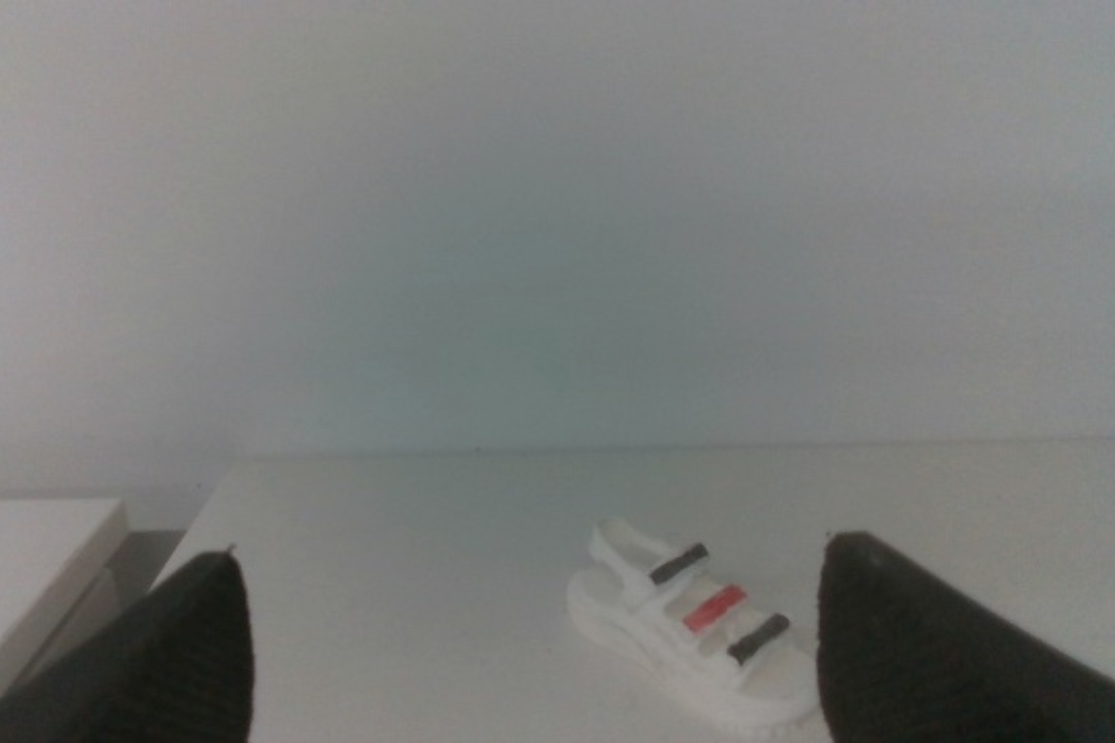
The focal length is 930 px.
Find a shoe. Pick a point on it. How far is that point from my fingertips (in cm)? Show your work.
Where the fingertips would meet: at (543, 600), depth ≈ 11.9 cm
Shoe: at (694, 649), depth ≈ 39.7 cm
Forward = object depth - fingertip depth = 39.7 - 11.9 = 27.8 cm
Right of the fingertips ≈ 7.3 cm
Down from the fingertips ≈ 8.7 cm
Straight-line distance = √(forward² + right² + down²) = √(27.8² + 7.3² + 8.7²) = 30.0 cm
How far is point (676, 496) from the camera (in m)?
0.599
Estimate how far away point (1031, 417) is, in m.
0.666
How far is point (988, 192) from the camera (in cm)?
60.5
